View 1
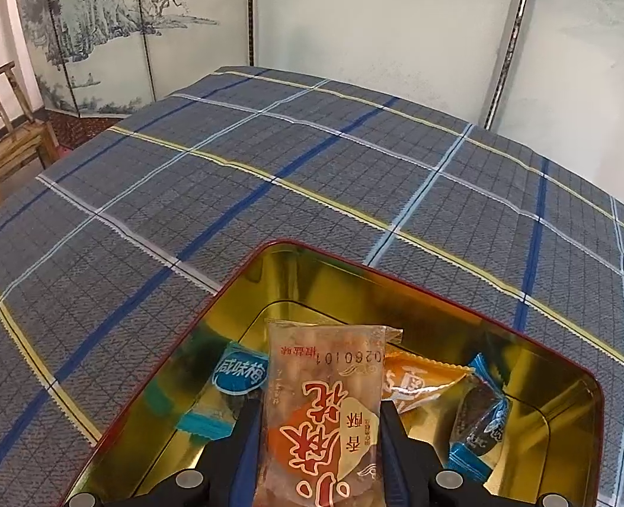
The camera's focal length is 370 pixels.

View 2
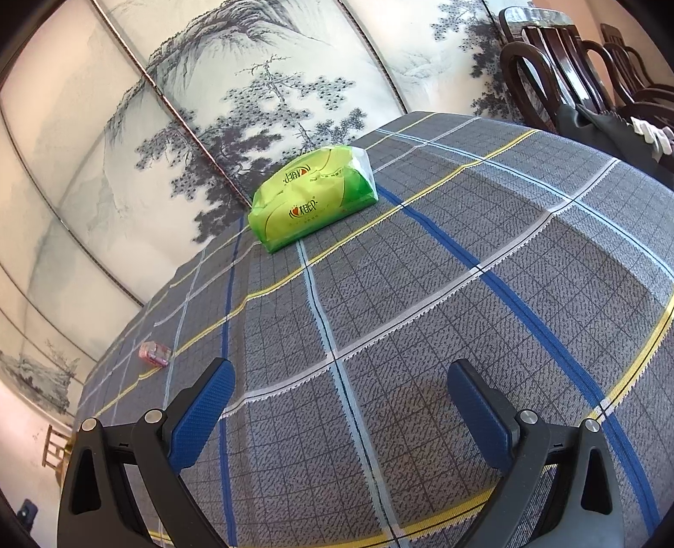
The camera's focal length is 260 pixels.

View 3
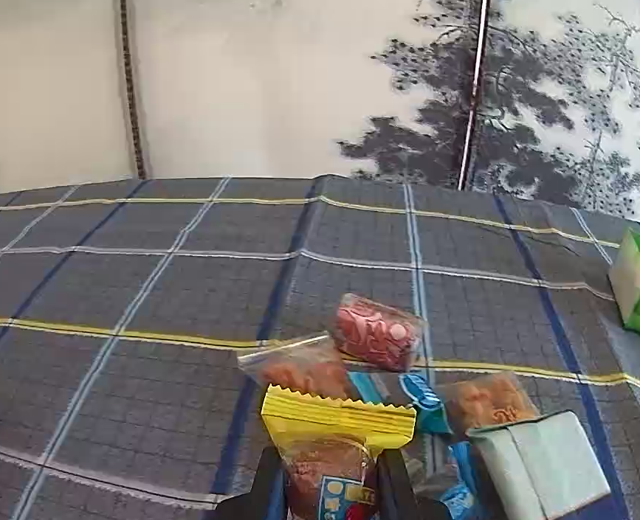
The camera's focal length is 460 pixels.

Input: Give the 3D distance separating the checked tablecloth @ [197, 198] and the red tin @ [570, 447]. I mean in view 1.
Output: 29.3 cm
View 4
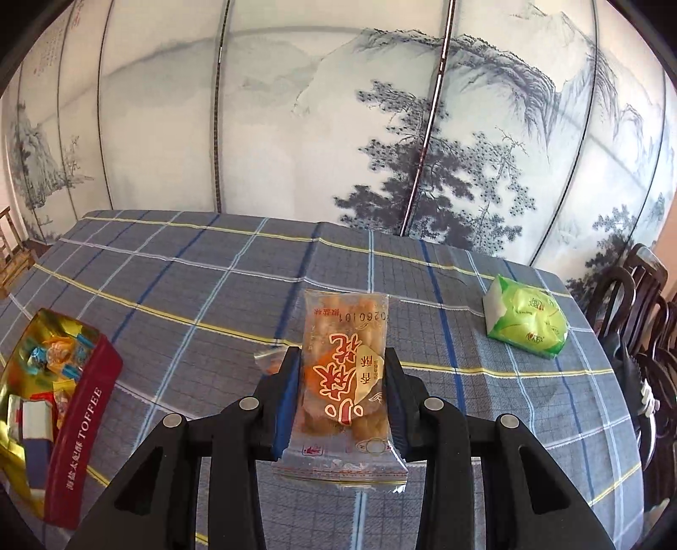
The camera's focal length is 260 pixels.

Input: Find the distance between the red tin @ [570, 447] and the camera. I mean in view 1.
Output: 11.9 cm
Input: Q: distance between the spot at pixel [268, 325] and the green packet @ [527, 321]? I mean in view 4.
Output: 33.7 cm
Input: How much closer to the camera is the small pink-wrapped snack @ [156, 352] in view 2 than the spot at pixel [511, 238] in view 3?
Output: 16.0 cm
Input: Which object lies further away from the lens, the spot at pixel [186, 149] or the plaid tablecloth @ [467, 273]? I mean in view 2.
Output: the spot at pixel [186, 149]
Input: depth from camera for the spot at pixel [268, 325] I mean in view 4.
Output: 29.3 cm
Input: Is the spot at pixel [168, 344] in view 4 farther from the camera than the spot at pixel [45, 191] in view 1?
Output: no
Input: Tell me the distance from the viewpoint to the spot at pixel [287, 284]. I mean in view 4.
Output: 35.2 cm
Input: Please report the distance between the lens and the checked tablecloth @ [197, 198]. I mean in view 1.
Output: 27.6 cm
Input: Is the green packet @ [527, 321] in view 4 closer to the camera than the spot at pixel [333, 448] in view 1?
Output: no
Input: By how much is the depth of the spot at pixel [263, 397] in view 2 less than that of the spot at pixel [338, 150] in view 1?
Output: 17.9 cm
